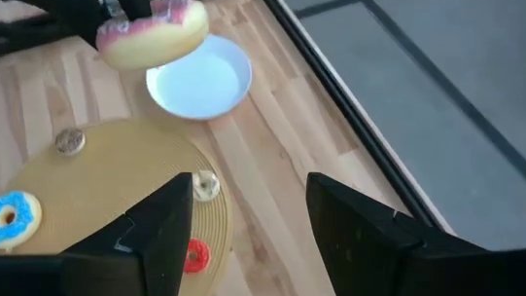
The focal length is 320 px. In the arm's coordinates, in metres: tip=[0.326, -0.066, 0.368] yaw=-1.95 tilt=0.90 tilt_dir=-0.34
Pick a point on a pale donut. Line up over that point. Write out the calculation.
Pale donut: pixel (140, 44)
Spot straight below the gripper: (248, 290)
Error right in the image ≈ -0.066 m
Error up in the image ≈ 0.112 m
Image right, in the arm's axes = (cos(yaw), sin(yaw)) = (cos(-1.95), sin(-1.95)) = (-0.370, -0.929)
Image up, in the arm's axes = (-sin(yaw), cos(yaw)) = (0.929, -0.370)
Move = error right × image right + error up × image up = -0.066 × (-0.370, -0.929) + 0.112 × (0.929, -0.370) = (0.128, 0.020) m
Target = tip + move = (0.326, -0.066) + (0.128, 0.020) = (0.454, -0.046) m
Distance to move = √(0.128² + 0.020²) = 0.130 m
Lined up to begin with (within 0.02 m)? 0.130 ≥ 0.02, so no
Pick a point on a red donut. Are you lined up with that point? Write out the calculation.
Red donut: pixel (198, 252)
Spot straight below the gripper: (248, 290)
Error right in the image ≈ -0.068 m
Error up in the image ≈ 0.045 m
Image right, in the arm's axes = (cos(yaw), sin(yaw)) = (cos(-1.95), sin(-1.95)) = (-0.370, -0.929)
Image up, in the arm's axes = (-sin(yaw), cos(yaw)) = (0.929, -0.370)
Move = error right × image right + error up × image up = -0.068 × (-0.370, -0.929) + 0.045 × (0.929, -0.370) = (0.067, 0.047) m
Target = tip + move = (0.326, -0.066) + (0.067, 0.047) = (0.393, -0.019) m
Distance to move = √(0.067² + 0.047²) = 0.082 m
Lined up (within 0.02 m)? 0.082 ≥ 0.02, so no
